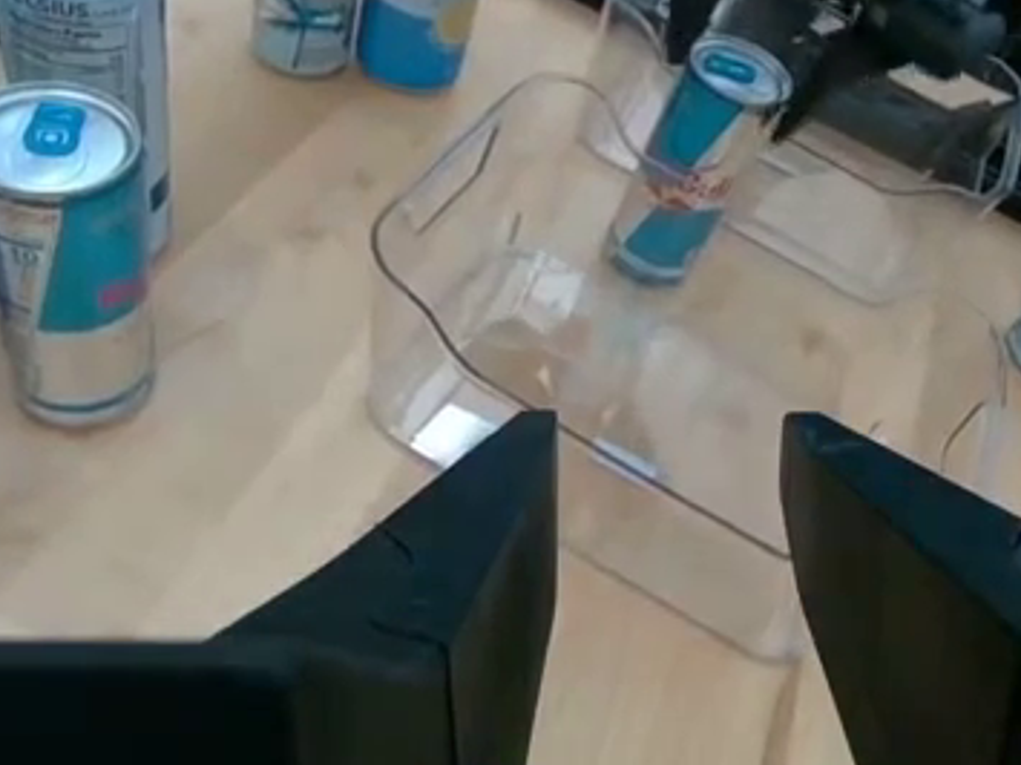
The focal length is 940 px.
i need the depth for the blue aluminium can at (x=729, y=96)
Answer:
About 17.5 inches
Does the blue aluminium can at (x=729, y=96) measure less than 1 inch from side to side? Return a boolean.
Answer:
False
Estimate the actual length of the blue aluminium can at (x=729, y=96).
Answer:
About 5.5 inches
